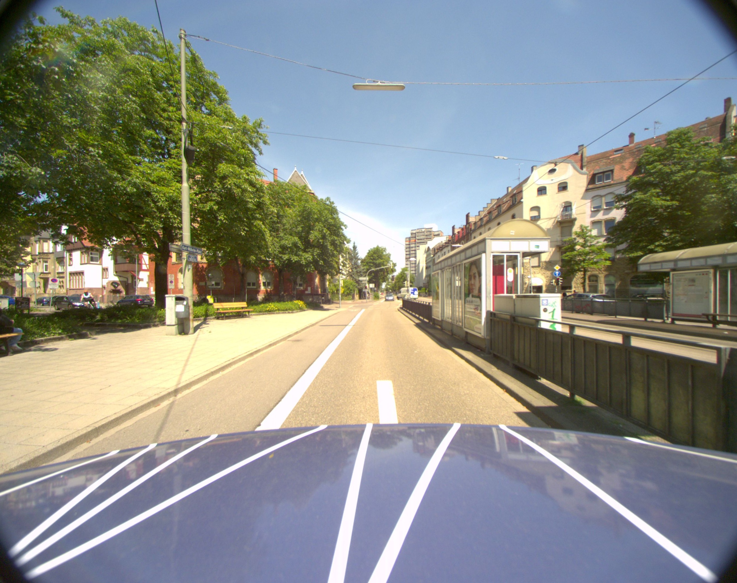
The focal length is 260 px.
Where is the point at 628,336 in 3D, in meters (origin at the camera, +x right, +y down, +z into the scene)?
(9.18, 1.50, 9.19)

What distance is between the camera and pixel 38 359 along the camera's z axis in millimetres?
5777

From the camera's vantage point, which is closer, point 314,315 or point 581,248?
point 314,315

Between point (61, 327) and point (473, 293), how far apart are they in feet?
37.8

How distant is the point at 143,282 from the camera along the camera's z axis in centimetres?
4151

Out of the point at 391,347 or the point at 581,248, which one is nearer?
the point at 391,347

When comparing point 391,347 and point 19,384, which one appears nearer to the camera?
point 19,384

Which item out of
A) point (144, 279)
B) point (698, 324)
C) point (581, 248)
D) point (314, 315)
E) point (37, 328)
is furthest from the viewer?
point (144, 279)

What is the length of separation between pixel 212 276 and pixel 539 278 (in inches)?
1698

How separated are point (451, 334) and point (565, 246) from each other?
37926mm

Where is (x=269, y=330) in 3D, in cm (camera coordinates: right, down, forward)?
(-431, 154, 1111)

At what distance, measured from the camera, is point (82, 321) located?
11639 mm

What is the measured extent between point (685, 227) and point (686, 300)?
13.3 m

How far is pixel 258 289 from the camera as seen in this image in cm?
3560

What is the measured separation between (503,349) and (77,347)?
10895mm

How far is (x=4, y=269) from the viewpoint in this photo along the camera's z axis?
2739 centimetres

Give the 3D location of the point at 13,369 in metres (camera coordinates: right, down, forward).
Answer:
(-6.98, 1.47, 5.07)

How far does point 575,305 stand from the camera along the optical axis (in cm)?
1570

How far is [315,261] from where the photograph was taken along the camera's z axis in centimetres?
2111

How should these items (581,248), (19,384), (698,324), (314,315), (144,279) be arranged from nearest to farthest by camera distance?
(19,384) < (698,324) < (314,315) < (581,248) < (144,279)

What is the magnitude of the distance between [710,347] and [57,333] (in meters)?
18.6

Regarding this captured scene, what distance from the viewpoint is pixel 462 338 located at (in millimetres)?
7221

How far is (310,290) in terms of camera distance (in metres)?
39.4
